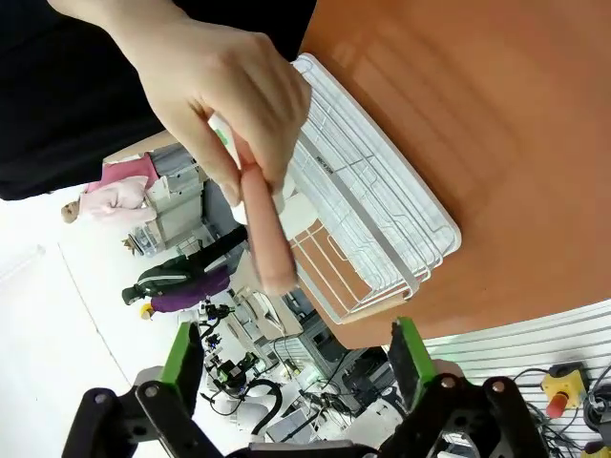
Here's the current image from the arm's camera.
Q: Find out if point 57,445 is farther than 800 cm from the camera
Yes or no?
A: No.
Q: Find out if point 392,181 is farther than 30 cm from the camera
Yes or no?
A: Yes.
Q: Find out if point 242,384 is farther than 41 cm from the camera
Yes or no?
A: Yes.
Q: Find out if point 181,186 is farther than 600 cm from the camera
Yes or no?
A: No.
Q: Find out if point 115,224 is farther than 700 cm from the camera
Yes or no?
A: No.
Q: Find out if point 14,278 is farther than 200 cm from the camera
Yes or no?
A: Yes.
